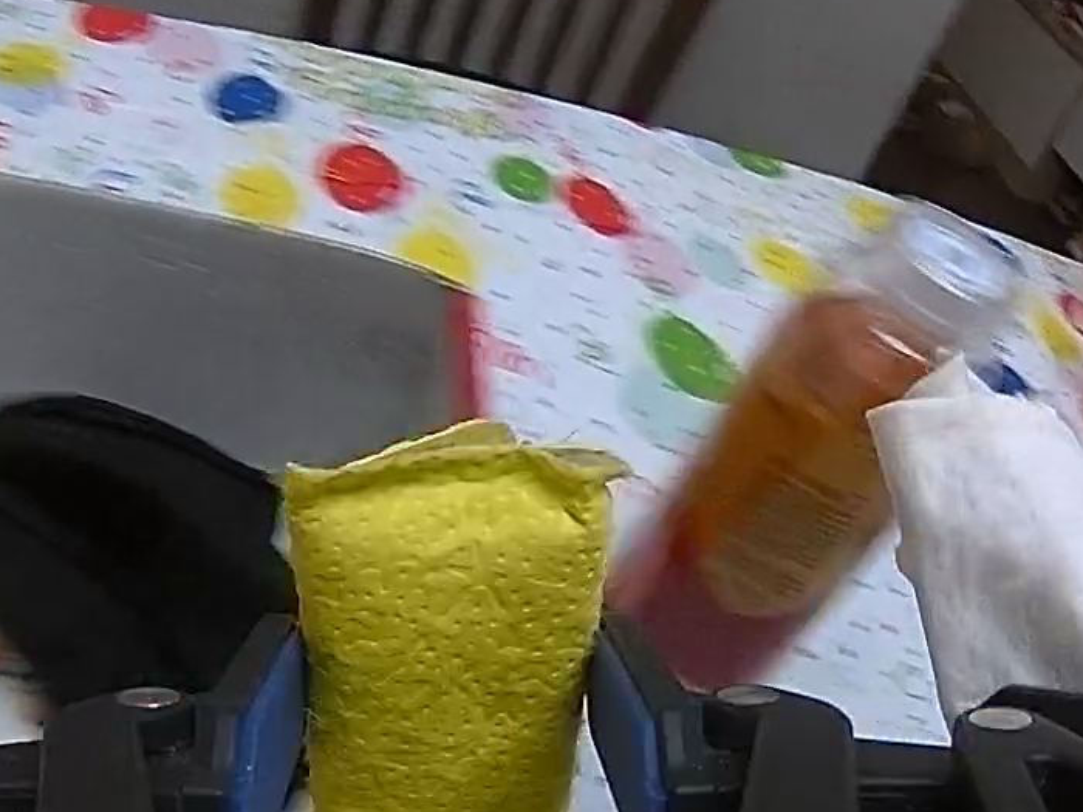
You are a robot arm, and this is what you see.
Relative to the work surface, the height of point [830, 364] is 14.1cm.
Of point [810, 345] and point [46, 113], point [810, 345] is higher.
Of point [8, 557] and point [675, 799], point [8, 557] is lower.
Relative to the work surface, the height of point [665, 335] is 0.0cm.
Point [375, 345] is 7.5cm above the work surface.
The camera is 29.6cm above the work surface.
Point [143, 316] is 6.8cm above the work surface.
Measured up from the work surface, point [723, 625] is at 5.0cm.
